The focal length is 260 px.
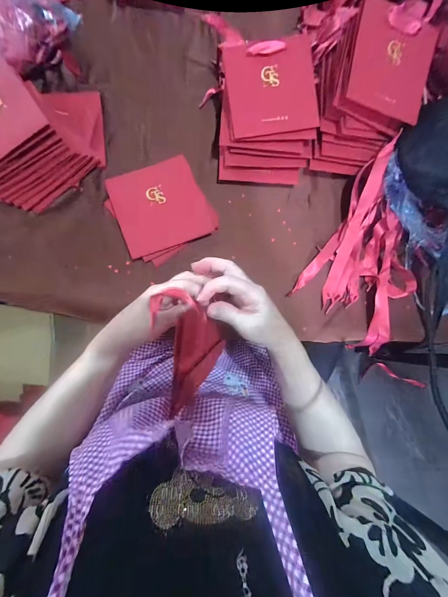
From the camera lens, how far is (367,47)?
38.6 cm

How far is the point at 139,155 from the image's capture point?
17.94 inches

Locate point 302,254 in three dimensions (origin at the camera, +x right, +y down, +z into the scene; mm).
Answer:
(139, -78, 457)

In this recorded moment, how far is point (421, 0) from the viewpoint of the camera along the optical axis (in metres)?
0.43

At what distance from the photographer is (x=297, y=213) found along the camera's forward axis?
0.46m

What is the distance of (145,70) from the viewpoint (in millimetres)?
473

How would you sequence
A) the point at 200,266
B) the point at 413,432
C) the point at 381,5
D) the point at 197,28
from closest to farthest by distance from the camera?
the point at 200,266 → the point at 381,5 → the point at 197,28 → the point at 413,432

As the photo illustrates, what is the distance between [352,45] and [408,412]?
1009mm

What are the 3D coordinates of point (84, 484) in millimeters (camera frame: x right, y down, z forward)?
(-116, 155, 214)

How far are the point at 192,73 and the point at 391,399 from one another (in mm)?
1099

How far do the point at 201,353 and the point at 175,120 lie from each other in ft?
1.40

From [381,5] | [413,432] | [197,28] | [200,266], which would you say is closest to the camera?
[200,266]

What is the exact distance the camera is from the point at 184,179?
43.3cm

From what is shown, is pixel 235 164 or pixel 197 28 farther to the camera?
pixel 197 28

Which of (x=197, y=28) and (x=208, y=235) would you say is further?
(x=197, y=28)

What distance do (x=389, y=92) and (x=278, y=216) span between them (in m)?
0.25

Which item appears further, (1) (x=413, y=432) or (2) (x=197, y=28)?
(1) (x=413, y=432)

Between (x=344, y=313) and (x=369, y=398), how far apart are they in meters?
0.68

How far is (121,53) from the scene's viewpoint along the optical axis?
465mm

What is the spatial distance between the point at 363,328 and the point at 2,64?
671 millimetres

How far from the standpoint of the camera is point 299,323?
446 mm

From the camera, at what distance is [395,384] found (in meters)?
0.90

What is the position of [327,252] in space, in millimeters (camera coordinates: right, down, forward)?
(185, -82, 458)
